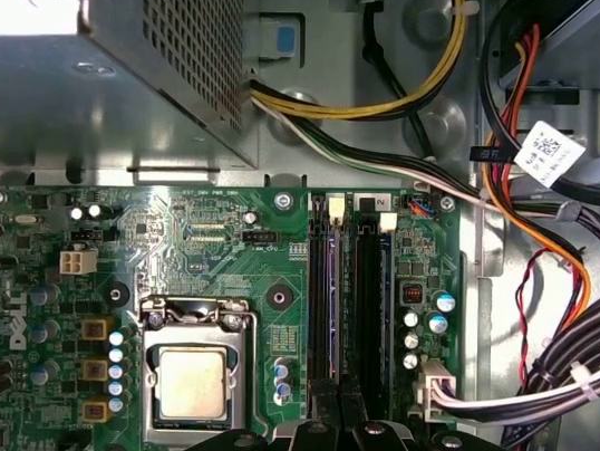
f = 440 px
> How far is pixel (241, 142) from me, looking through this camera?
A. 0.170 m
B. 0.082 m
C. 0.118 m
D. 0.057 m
A
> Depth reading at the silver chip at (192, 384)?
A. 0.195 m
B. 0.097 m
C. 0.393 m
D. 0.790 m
A
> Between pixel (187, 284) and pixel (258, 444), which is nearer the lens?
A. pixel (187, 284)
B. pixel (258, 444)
B
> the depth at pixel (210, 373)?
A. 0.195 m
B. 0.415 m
A
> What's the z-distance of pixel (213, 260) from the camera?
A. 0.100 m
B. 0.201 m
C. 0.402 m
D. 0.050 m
B
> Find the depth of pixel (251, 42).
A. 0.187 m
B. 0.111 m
A
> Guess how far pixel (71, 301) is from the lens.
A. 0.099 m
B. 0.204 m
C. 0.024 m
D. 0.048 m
B
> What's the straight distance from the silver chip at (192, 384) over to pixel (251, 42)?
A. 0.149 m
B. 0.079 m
A
